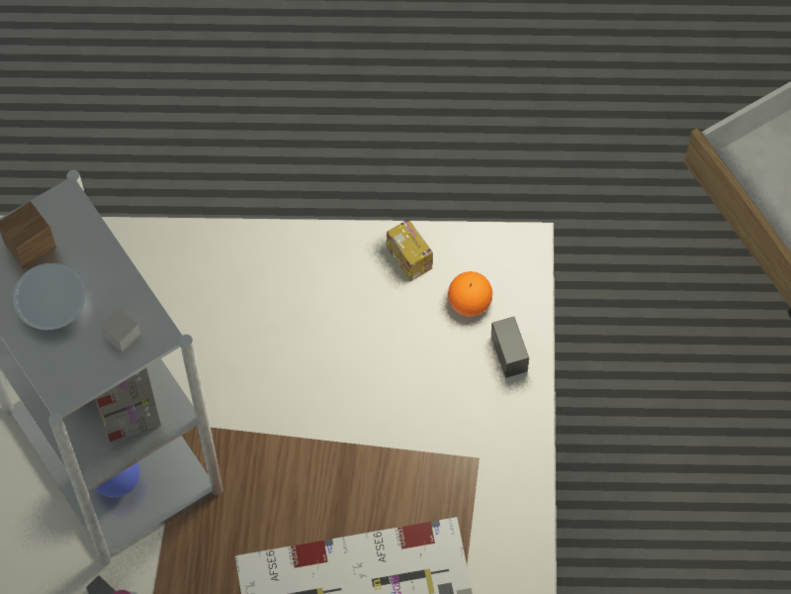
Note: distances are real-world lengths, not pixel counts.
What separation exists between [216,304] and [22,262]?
59.2 cm

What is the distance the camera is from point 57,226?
9.723 feet

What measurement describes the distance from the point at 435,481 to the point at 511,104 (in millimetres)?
1427

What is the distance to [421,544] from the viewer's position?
10.976ft

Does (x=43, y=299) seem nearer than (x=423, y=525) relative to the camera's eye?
Yes

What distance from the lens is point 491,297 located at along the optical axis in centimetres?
345.2

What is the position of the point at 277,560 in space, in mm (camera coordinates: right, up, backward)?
(-155, -346, -3337)

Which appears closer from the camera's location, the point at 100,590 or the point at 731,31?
the point at 100,590

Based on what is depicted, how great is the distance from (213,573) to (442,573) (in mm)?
301

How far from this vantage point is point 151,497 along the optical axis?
336.4 centimetres

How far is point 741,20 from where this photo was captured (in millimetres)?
4734

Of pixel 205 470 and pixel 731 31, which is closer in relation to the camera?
pixel 205 470

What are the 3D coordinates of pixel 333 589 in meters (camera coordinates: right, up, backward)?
(-0.081, -0.382, -3.321)

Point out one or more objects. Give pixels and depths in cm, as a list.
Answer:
- block (27, 235): 289.3 cm

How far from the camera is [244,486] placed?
337.9cm

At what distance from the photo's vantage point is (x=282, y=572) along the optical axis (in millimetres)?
3331

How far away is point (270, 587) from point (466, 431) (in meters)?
0.338

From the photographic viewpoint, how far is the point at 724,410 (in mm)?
4422
